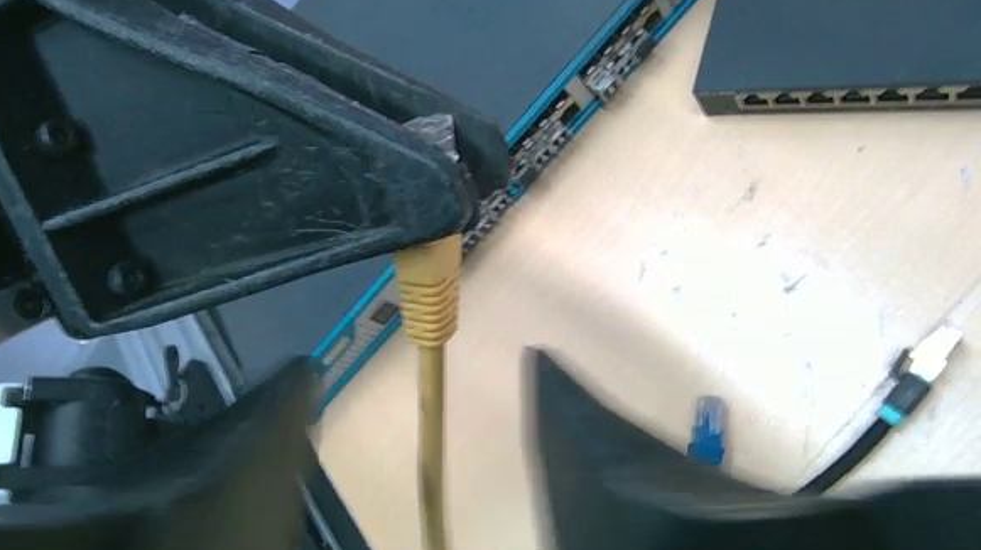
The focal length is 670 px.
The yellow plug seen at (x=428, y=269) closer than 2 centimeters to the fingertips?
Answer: no
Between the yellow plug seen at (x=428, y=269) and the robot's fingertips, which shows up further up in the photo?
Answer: the yellow plug seen at (x=428, y=269)
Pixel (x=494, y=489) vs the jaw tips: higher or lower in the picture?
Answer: lower
